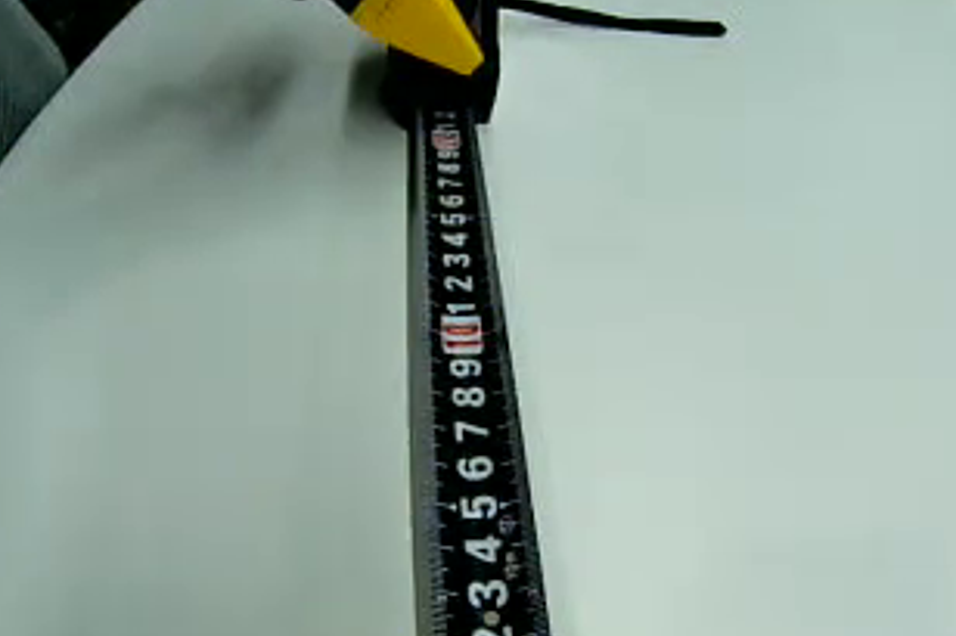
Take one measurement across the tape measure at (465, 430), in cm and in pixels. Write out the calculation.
True size: about 2.5 cm
Opposite edges: (413, 438), (521, 423)
Size in pixels = sqrt((521 - 413)^2 + (438 - 423)^2) = 109 px
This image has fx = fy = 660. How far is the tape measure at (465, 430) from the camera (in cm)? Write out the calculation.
Distance from the camera = focal length * true size / size in pixels = 660 * 2.5 / 109 = 15.1 cm
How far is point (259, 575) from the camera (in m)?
0.144
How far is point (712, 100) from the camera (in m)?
0.283
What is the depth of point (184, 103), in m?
0.286
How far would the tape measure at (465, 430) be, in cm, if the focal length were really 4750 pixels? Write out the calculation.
Distance from the camera = focal length * true size / size in pixels = 4750 * 2.5 / 109 = 108.9 cm
